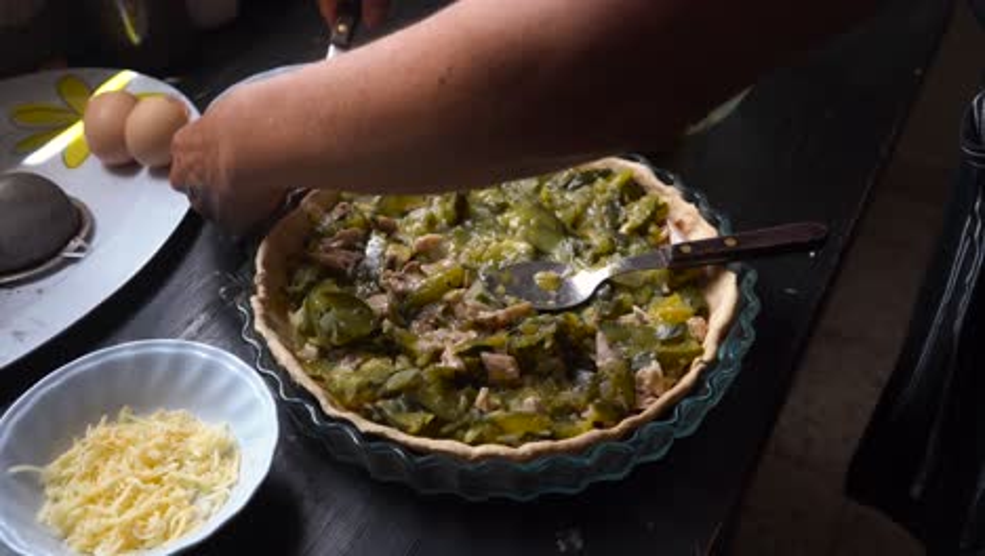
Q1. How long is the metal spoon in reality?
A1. 19.4 cm

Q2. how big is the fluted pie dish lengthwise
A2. 26.9 cm

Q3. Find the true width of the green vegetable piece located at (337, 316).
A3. 3.2 cm

